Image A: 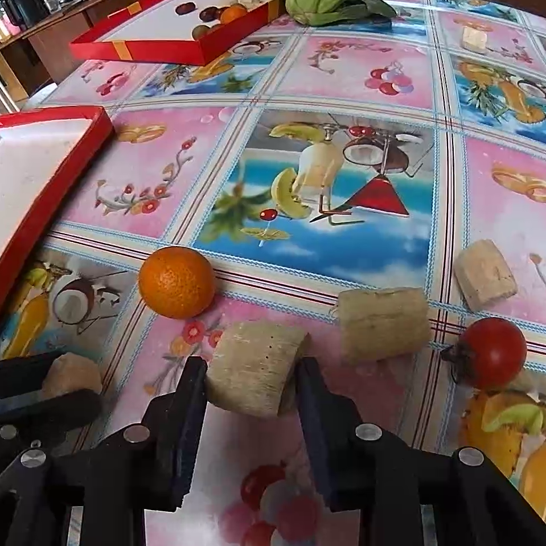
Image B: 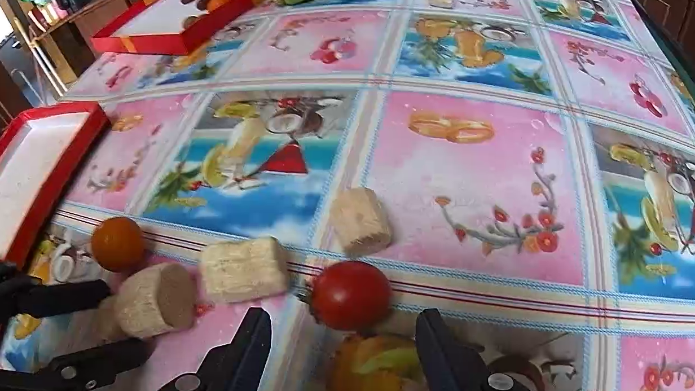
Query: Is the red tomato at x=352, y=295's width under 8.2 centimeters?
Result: yep
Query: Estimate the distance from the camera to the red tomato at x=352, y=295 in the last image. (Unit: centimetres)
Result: Its depth is about 13.1 centimeters.
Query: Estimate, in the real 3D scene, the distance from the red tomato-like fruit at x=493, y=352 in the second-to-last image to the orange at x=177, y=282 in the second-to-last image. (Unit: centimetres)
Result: Roughly 13.0 centimeters in a straight line.
